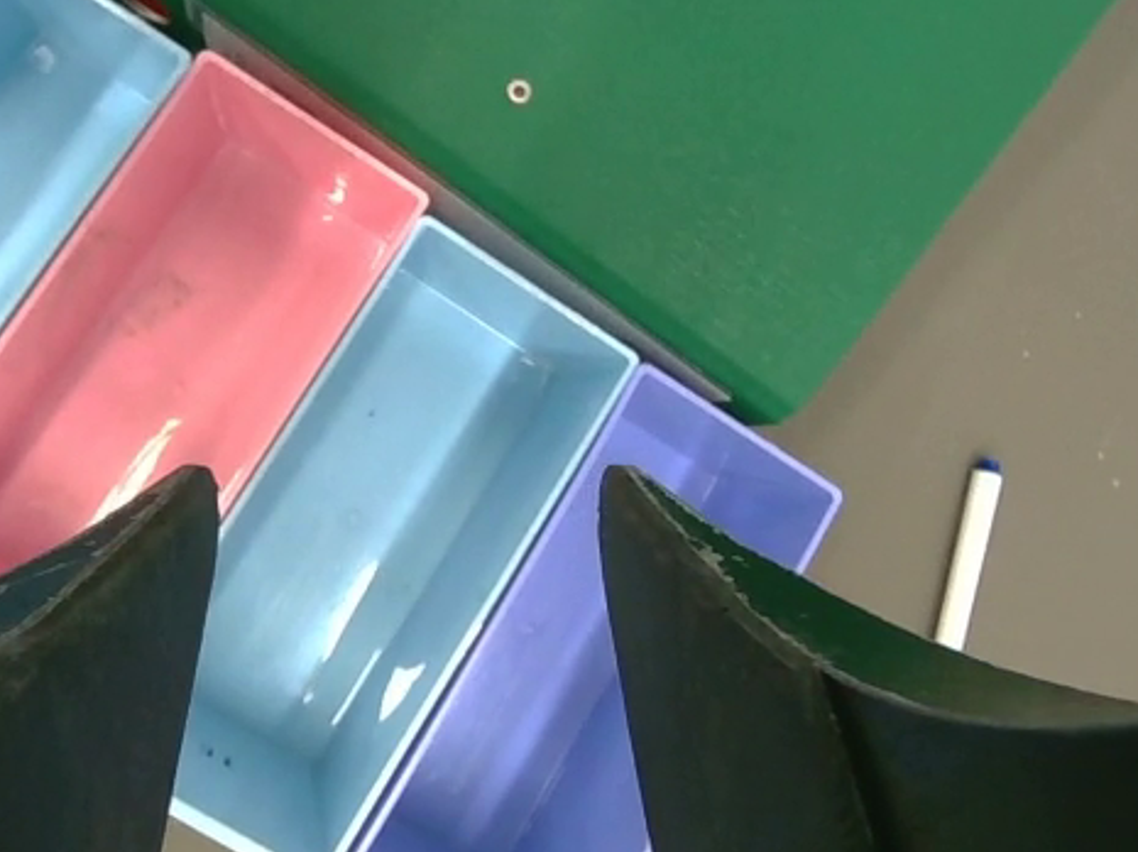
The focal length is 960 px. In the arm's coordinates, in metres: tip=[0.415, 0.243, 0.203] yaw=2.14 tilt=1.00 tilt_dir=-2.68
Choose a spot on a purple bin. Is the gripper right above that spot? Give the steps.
Purple bin: pixel (510, 831)
Where the gripper would land: (327, 479)
Error right in the picture: about 0.064 m
Error up in the picture: about -0.118 m
Picture right, in the arm's axes = (cos(yaw), sin(yaw)) = (cos(2.14), sin(2.14)) = (-0.539, 0.842)
Picture up, in the arm's axes = (-sin(yaw), cos(yaw)) = (-0.842, -0.539)
Move = error right * picture right + error up * picture up = 0.064 * (-0.539, 0.842) + (-0.118) * (-0.842, -0.539) = (0.065, 0.117) m
New position = tip + move = (0.415, 0.243) + (0.065, 0.117) = (0.480, 0.360) m
Length of the move = sqrt(0.065^2 + 0.117^2) = 0.134 m
Lined up (within 0.02 m)? 0.134 >= 0.02, so no
